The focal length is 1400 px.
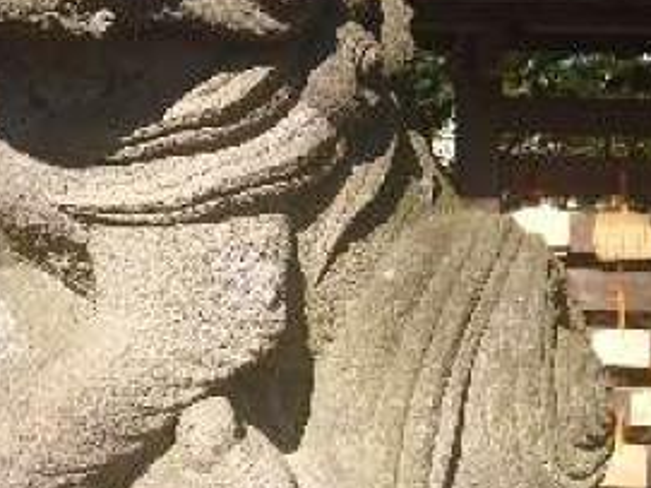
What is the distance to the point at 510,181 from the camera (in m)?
4.46

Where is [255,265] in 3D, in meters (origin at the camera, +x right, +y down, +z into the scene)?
(-0.10, 0.03, 2.00)

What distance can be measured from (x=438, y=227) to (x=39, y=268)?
66cm

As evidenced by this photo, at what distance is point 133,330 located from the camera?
6.43 feet

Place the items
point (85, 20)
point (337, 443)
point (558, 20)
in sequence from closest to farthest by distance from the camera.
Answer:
point (85, 20) < point (337, 443) < point (558, 20)

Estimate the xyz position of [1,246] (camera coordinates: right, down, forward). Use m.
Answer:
(-0.51, 0.00, 2.16)

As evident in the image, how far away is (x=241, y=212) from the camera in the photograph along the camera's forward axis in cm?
202

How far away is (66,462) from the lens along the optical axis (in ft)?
6.36

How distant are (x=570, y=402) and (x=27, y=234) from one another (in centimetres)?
93

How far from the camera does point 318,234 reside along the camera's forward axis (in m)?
2.16

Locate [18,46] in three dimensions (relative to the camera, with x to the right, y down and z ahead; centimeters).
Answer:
(-44, -28, 198)

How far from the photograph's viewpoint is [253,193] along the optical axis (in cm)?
203

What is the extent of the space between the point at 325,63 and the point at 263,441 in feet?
1.89

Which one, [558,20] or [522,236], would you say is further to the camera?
[558,20]

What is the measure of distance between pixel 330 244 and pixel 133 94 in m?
0.39

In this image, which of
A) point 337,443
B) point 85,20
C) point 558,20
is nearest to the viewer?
point 85,20

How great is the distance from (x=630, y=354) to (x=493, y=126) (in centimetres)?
82

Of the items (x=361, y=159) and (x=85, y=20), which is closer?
(x=85, y=20)

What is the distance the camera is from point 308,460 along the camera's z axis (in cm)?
217

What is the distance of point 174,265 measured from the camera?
1.97 metres

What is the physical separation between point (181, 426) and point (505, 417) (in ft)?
1.87

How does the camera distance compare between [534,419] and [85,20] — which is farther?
[534,419]

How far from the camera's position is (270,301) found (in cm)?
201
